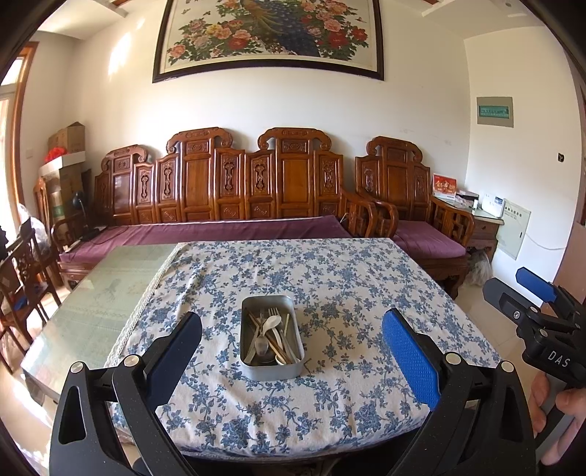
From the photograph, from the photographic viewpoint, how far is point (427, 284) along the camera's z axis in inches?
26.93

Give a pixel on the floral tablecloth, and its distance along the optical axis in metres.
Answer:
(348, 293), 0.652 metres

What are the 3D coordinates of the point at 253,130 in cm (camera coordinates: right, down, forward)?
(-27.8, -85.2, 144.9)

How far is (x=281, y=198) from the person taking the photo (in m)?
1.561

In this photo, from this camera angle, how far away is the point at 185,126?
1368mm

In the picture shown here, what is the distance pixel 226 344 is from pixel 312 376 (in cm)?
20.3

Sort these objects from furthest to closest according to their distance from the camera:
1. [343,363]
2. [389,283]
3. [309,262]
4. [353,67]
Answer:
1. [353,67]
2. [309,262]
3. [389,283]
4. [343,363]

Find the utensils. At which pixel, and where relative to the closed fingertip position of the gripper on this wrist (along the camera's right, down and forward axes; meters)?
[271,338], offset (-0.046, 0.159, 0.331)

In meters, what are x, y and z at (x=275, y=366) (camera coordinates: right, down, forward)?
(-0.030, 0.210, 0.364)

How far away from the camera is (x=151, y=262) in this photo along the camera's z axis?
0.771 metres

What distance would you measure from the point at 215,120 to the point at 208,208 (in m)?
0.660

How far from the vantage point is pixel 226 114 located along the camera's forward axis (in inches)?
54.06

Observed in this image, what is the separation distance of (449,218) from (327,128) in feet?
3.729

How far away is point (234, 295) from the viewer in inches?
24.81

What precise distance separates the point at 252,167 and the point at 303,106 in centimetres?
59.7

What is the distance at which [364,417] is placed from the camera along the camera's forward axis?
30.8cm

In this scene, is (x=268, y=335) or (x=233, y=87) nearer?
(x=268, y=335)

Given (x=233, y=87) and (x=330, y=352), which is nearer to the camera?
(x=330, y=352)

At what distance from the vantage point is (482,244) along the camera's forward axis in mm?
1336
